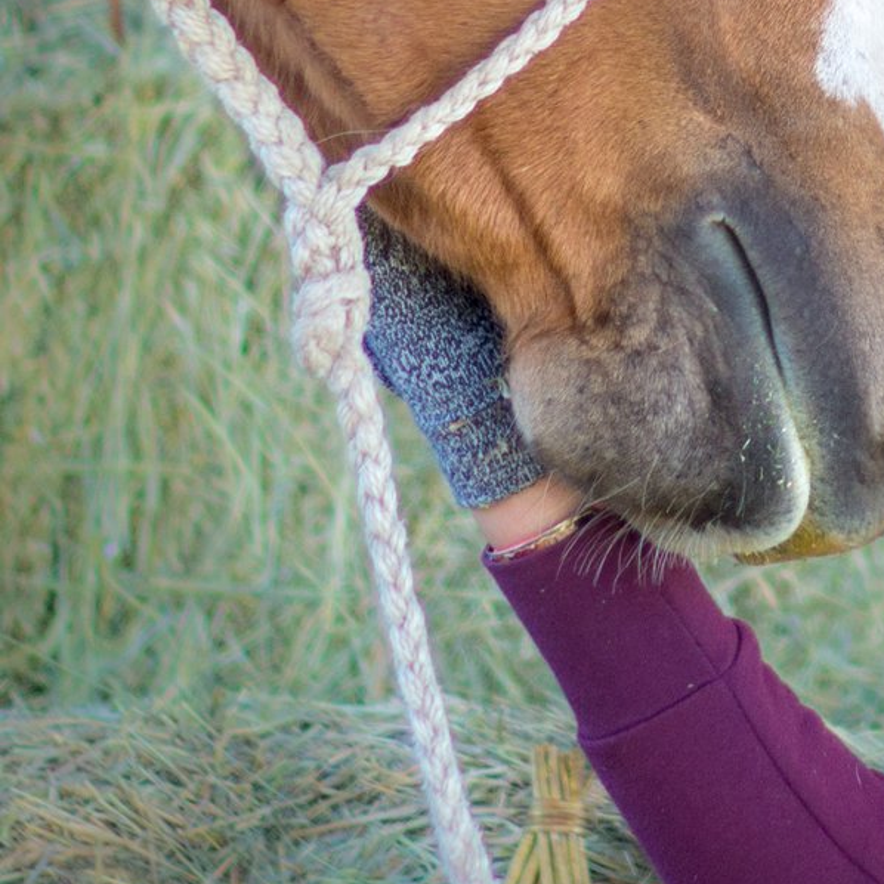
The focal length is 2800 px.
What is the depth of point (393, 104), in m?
1.308
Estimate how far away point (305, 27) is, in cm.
131.0
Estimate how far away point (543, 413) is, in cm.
131.1
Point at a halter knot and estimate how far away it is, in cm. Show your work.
Pixel: (330, 318)
Edges: (314, 377), (346, 262)
Size in pixels = √((346 − 314)² + (377 − 262)²) = 119 px
True size ≈ 5.5 cm
Distance from the camera = focal length × true size / size in pixels = 2800 × 5.5 / 119 = 129.4 cm
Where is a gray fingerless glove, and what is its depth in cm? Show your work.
Pixel: (444, 364)
Edges: (365, 209), (504, 495)
Size in pixels = √((504 − 365)² + (495 − 209)²) = 318 px
True size ≈ 16.2 cm
Distance from the camera = focal length × true size / size in pixels = 2800 × 16.2 / 318 = 142.6 cm
